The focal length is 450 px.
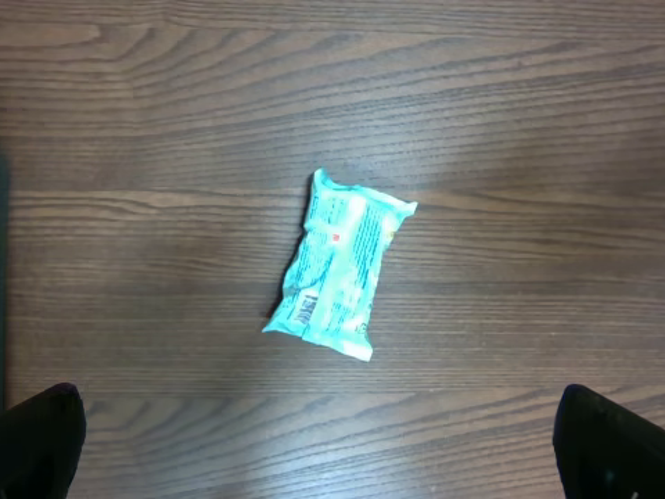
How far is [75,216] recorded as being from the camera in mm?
331

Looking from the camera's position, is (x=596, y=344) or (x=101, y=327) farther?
(x=596, y=344)

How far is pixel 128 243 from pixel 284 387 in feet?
0.54

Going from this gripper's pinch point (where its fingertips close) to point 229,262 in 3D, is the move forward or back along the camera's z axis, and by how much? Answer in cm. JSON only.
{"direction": "forward", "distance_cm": 25.1}

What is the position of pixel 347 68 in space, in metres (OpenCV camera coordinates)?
(0.011, -0.140, 0.349)

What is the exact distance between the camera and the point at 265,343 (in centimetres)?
35.3

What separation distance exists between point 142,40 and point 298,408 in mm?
308

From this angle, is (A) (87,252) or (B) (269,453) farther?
(B) (269,453)

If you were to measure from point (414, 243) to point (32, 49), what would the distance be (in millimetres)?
325

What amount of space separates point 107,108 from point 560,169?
35.9 cm

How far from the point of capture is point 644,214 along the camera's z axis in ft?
1.26

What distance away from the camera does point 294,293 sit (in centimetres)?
32.8

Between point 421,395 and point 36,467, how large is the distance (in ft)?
1.07

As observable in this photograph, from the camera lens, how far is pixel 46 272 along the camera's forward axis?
0.33m

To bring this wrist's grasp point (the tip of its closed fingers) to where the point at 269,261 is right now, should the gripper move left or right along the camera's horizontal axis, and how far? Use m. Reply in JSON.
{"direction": "left", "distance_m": 0.044}

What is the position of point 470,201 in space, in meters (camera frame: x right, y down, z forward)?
(0.110, -0.038, 0.366)

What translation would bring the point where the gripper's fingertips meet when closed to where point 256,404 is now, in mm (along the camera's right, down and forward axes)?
(-55, 89, 259)

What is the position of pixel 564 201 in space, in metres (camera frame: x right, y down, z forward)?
(0.189, -0.039, 0.375)

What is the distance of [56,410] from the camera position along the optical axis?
0.08m

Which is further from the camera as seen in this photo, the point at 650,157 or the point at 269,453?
the point at 650,157

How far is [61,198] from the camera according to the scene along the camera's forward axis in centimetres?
32.9

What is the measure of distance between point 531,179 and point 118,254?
332 mm

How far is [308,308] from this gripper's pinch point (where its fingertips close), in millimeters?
235

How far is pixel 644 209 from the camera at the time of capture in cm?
38.3

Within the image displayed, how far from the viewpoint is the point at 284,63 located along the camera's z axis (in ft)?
1.13
